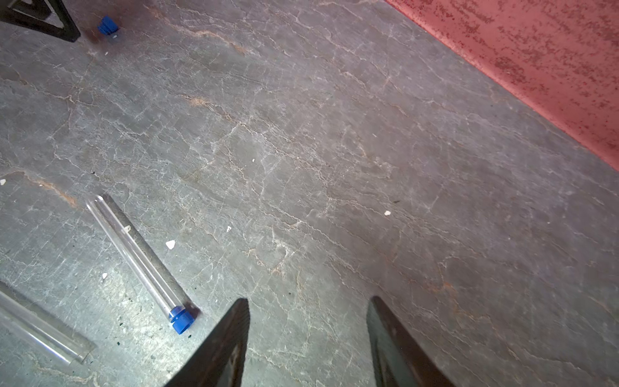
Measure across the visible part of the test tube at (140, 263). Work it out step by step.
True span ≈ 16.5 cm
Edge pixels: (93, 197), (187, 328)
Span in the image = √((187 - 93)² + (328 - 197)²) = 161 px
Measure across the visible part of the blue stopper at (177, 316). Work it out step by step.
True span ≈ 2.2 cm
Edge pixels: (171, 310), (188, 327)
Span in the image = √((188 - 171)² + (327 - 310)²) = 24 px
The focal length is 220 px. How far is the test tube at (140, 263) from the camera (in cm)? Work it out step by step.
Distance = focal length · true span / span in the image = 220 · 16.5 / 161 = 22.5 cm
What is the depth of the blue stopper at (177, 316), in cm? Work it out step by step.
Distance = focal length · true span / span in the image = 220 · 2.2 / 24 = 20.2 cm
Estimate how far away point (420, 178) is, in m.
0.275
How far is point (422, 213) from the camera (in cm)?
26.2
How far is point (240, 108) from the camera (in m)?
0.284
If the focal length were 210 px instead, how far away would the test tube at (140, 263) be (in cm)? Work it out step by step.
Distance = focal length · true span / span in the image = 210 · 16.5 / 161 = 21.5 cm
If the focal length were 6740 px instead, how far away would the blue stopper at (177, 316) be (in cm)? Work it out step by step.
Distance = focal length · true span / span in the image = 6740 · 2.2 / 24 = 617.8 cm
